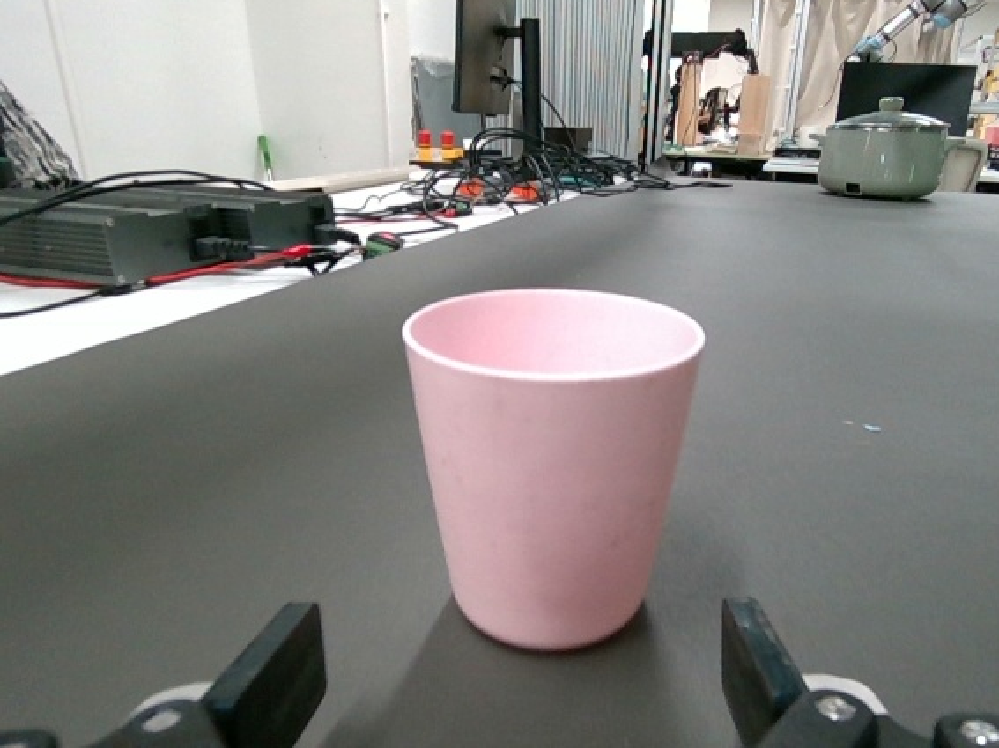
relative position of the pink cup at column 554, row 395 wrt fingertips in gripper coords
(A) 7 mm to the right; 63 mm down; 16 mm back
(B) 7 mm to the right; 63 mm up; 16 mm back
Answer: B
